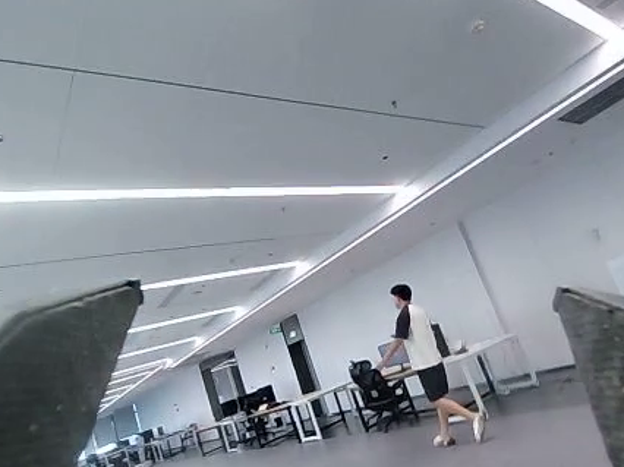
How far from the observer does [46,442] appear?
0.07 meters

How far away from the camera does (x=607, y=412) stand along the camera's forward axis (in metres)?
0.07

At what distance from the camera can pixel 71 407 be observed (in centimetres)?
7.4

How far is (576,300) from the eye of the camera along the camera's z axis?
8.0 centimetres

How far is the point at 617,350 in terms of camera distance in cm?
6.6

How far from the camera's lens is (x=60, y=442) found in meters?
0.07

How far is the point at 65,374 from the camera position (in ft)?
0.24

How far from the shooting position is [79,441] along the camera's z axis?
77 millimetres

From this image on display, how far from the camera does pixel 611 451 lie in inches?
2.65
